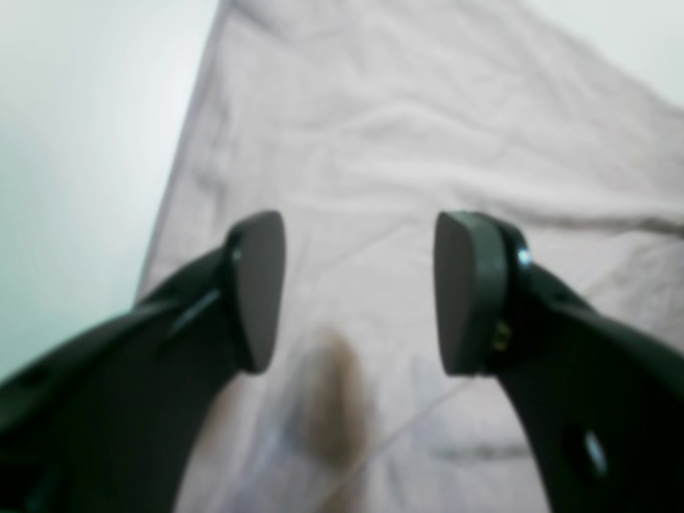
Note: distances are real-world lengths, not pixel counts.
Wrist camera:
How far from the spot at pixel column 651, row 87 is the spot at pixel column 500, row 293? 13.9 inches.
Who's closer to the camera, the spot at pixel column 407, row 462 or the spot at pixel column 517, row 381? The spot at pixel column 517, row 381.
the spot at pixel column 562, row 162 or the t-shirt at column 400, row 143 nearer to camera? The t-shirt at column 400, row 143.
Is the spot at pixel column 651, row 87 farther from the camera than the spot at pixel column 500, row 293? Yes.
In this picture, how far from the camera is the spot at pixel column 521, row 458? 8.1 inches.
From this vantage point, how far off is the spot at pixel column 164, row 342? 2.8 inches.
